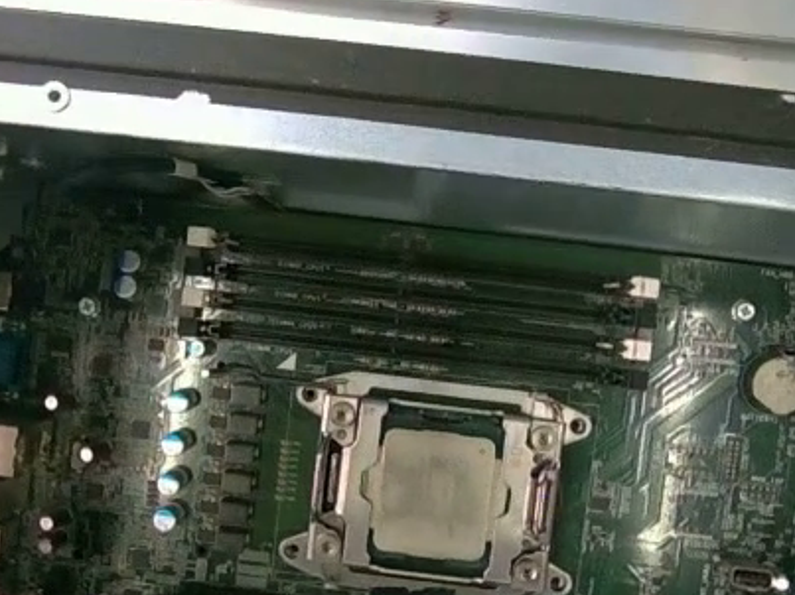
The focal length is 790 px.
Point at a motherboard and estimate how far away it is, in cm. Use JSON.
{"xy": [279, 412], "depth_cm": 27.6}
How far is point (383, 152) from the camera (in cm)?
12.5
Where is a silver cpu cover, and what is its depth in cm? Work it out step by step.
Pixel: (436, 471)
Edges: (313, 475), (555, 501)
Size in the image = sqrt((555 - 313)^2 + (501 - 475)^2) = 243 px
Real size ≈ 8.3 cm
Distance from the camera = focal length * real size / size in the image = 790 * 8.3 / 243 = 27.0 cm
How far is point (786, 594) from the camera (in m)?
0.27
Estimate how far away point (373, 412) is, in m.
0.27
